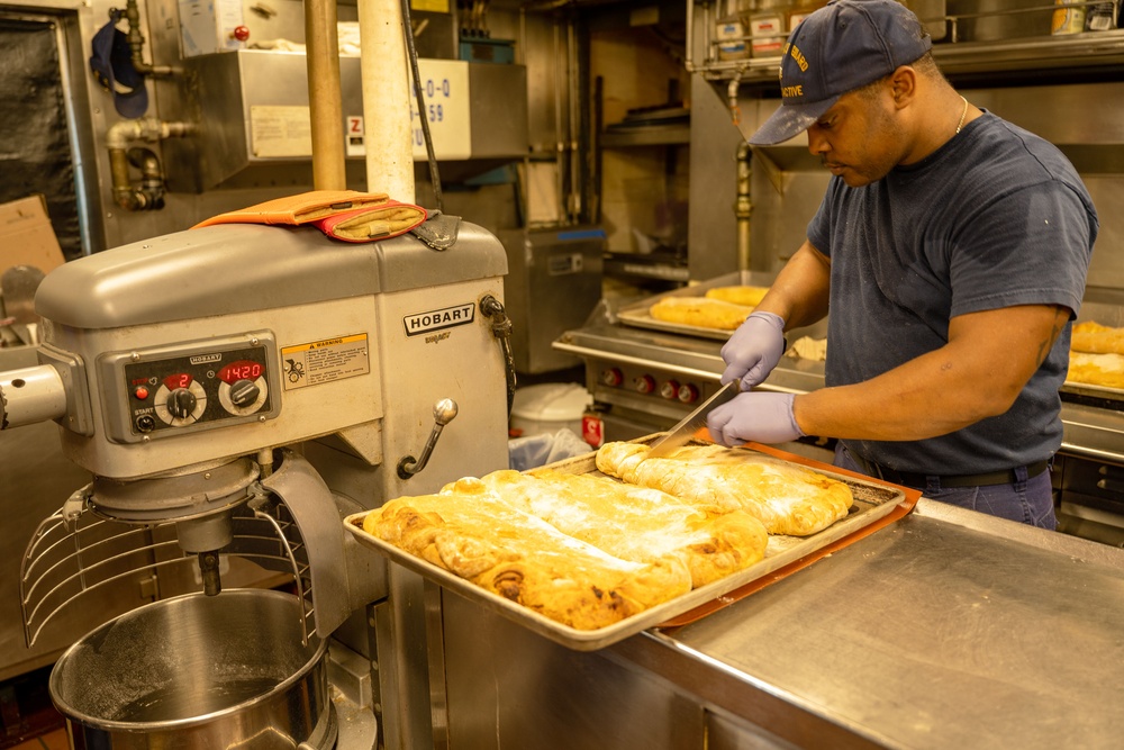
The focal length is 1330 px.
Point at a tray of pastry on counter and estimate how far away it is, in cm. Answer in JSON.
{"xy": [627, 534], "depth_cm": 157.6}
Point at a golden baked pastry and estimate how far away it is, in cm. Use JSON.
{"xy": [525, 557], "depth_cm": 148.7}
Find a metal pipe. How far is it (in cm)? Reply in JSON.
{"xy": [573, 122], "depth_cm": 435.6}
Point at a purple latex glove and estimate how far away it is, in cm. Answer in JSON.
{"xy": [754, 419], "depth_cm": 180.1}
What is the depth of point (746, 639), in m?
1.454
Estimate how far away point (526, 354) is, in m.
4.018
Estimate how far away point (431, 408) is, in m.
1.841
